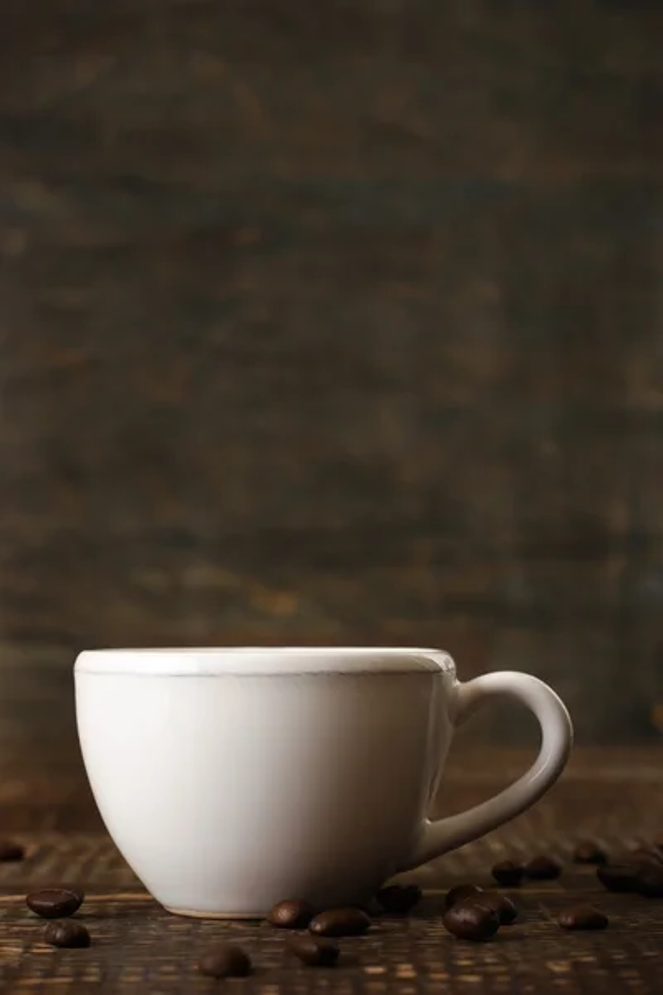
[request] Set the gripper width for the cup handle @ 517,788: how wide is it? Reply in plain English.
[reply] The width of the cup handle @ 517,788 is 2.8 cm.
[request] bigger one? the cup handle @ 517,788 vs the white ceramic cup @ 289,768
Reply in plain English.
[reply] Size-wise, of the cup handle @ 517,788 and the white ceramic cup @ 289,768, the bigger one is the white ceramic cup.
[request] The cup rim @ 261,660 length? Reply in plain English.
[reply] The length of the cup rim @ 261,660 is about 8.3 cm.
